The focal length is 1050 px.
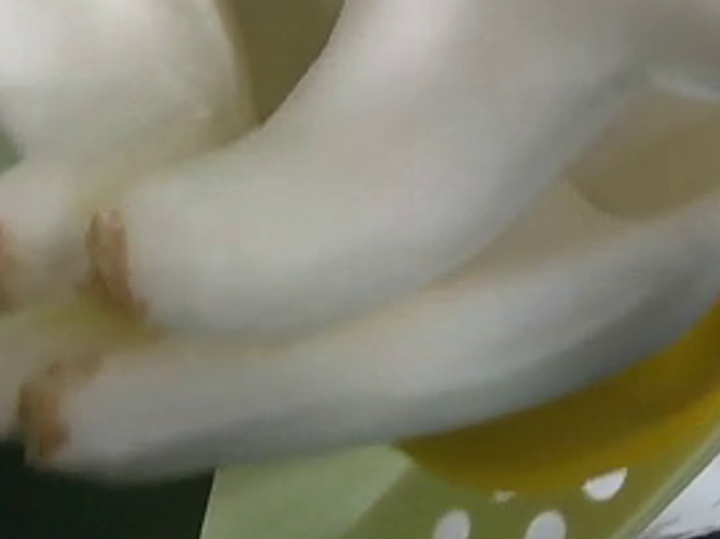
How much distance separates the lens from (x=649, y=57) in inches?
2.89

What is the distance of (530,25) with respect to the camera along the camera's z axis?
7.6 centimetres

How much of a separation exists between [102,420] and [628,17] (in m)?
0.050

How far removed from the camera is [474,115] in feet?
0.257

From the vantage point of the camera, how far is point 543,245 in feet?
0.285

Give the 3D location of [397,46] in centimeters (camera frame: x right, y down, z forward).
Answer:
(0.3, -1.7, 7.9)

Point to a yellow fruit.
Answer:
(596, 407)

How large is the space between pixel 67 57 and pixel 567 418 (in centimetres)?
7.1

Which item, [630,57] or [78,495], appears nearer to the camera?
[630,57]

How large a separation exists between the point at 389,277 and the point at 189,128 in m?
0.023

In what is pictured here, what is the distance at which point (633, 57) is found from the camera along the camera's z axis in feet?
0.242

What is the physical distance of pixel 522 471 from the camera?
0.135 meters

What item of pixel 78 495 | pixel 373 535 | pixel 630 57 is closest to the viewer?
pixel 630 57

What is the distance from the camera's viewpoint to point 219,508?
0.132 meters

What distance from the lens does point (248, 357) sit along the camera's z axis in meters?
0.085

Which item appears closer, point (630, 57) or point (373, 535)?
point (630, 57)

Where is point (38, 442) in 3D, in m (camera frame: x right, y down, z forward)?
(-0.024, 0.013, 0.089)

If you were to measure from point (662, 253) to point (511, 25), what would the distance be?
25 mm
